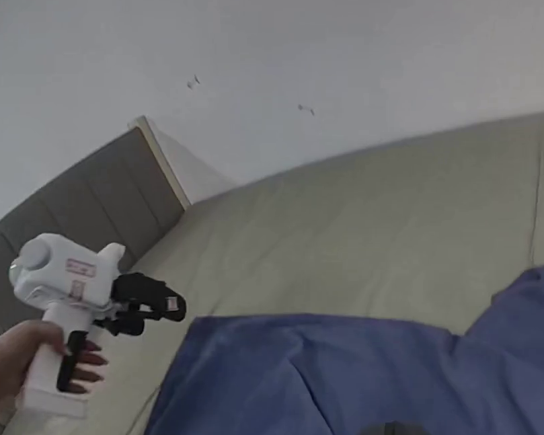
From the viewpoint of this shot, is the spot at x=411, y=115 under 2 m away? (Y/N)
Y
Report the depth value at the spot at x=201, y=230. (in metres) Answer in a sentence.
Relative to the camera, the spot at x=201, y=230 sits at a depth of 1.112 m.
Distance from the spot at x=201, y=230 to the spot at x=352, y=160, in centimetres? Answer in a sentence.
Measured point to point, the spot at x=352, y=160 and the spot at x=201, y=230 are 47.3 cm apart.
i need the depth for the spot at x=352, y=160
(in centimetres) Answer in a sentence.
The depth of the spot at x=352, y=160 is 104.8 cm.
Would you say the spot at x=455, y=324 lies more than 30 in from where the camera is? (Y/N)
N
